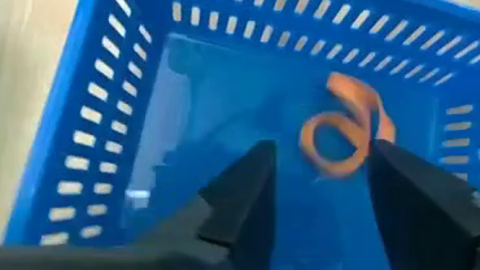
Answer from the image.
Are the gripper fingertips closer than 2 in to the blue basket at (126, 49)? No
